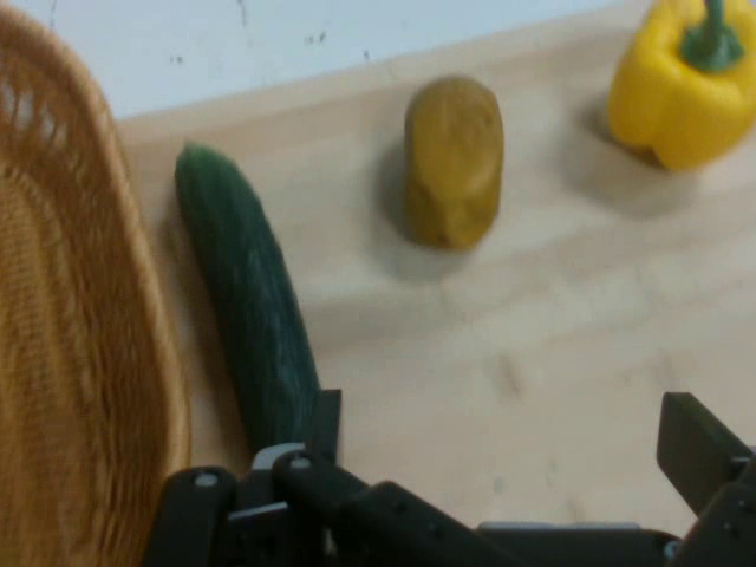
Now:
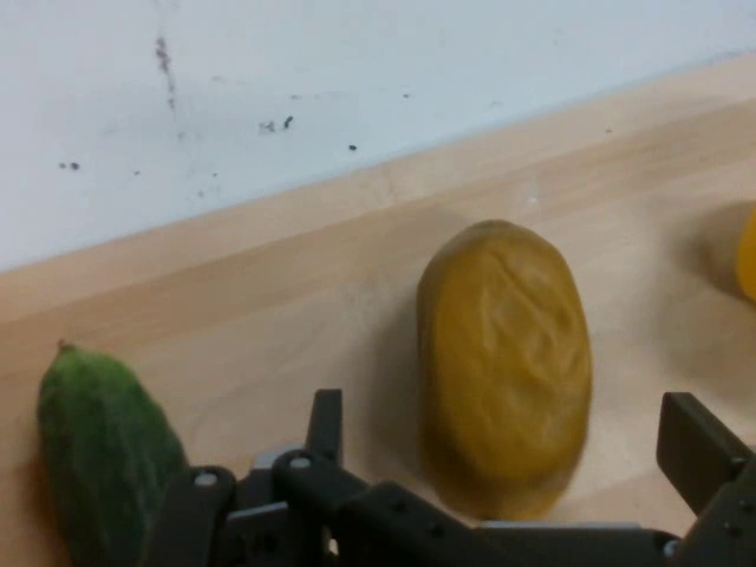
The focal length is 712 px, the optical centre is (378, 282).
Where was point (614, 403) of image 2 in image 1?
[530, 202]
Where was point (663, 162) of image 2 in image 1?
[572, 64]
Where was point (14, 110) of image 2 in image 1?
[140, 23]
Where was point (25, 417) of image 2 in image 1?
[156, 200]
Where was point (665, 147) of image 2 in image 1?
[575, 54]
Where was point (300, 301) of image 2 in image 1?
[329, 141]
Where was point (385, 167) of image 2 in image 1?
[386, 63]
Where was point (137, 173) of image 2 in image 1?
[222, 63]
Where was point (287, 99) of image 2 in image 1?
[321, 22]
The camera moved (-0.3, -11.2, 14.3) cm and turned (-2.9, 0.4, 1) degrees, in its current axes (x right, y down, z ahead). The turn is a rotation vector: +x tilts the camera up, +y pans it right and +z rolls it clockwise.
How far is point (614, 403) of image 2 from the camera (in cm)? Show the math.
Match in image 1: (530, 202)
Lens distortion: small
With the camera's turn undone = (530, 202) rotated by (2.9, -0.4, -1) degrees = (524, 163)
Parallax in y = 163 - 403 = -240 px
Pixels from centre = 163 - 282 = -119 px
Depth = (focal length * move down - pixels from centre * move ahead) / parallax = (712 * (-11.2) - (-119) * 14.3) / (-240) = (-7974.4 - (-1701.7)) / (-240) = -6272.7 / (-240) = 26.1 cm
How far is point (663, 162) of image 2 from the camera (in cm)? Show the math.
Match in image 1: (572, 64)
Lens distortion: small
With the camera's turn undone = (572, 64) rotated by (2.9, -0.4, -1) degrees = (566, 21)
Parallax in y = 21 - 162 = -141 px
Pixels from centre = 21 - 282 = -261 px
Depth = (focal length * move down - pixels from centre * move ahead) / parallax = (712 * (-11.2) - (-261) * 14.3) / (-141) = (-7974.4 - (-3732.3)) / (-141) = -4242.1 / (-141) = 30.1 cm
